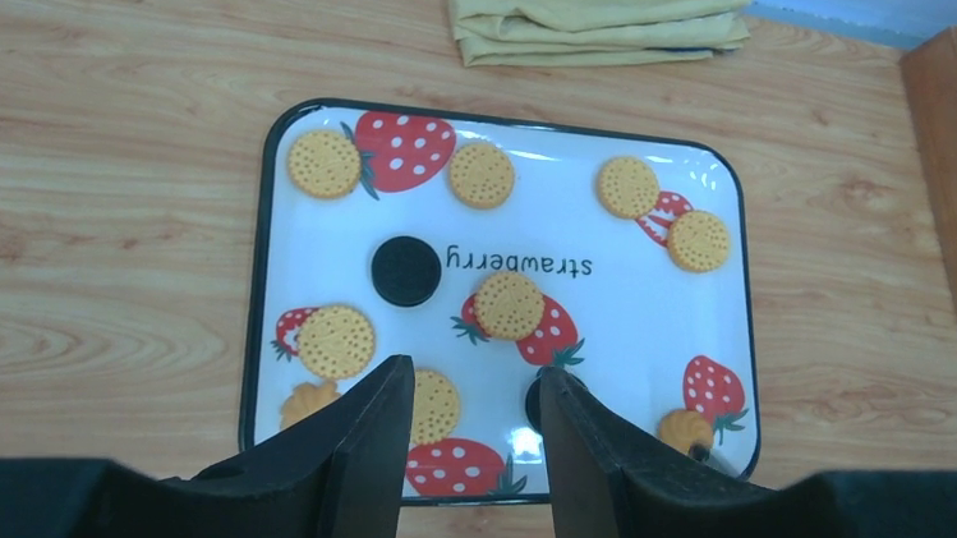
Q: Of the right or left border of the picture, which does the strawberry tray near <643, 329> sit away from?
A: left
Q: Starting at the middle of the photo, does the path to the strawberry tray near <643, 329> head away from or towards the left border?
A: away from
